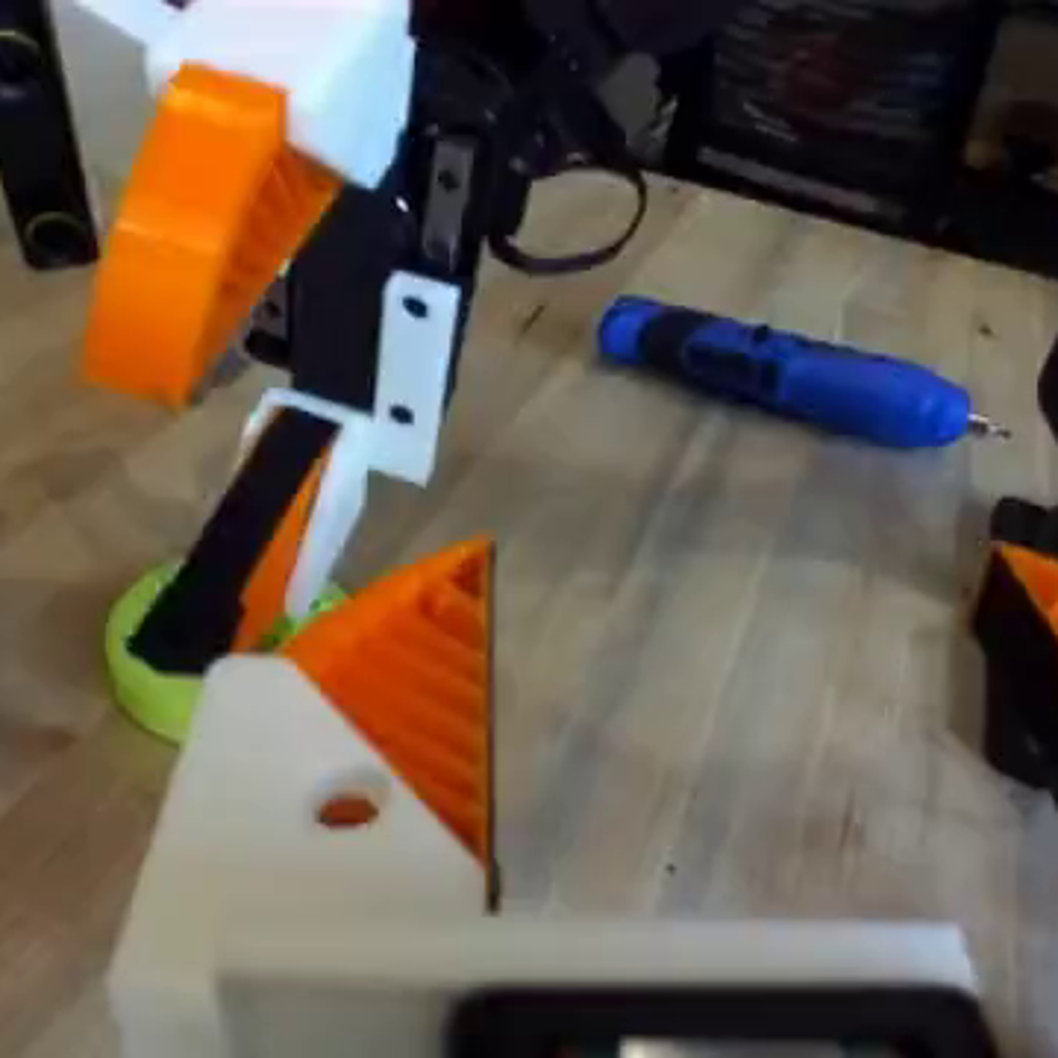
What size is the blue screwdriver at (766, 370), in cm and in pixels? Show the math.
Physical span ~ 25.1 cm
Edges: (599, 329), (1007, 431)
Apparent span = sqrt((1007 - 599)**2 + (431 - 329)**2) = 421 px
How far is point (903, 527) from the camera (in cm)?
54.3
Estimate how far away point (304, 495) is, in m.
0.29
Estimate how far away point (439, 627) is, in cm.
14.8
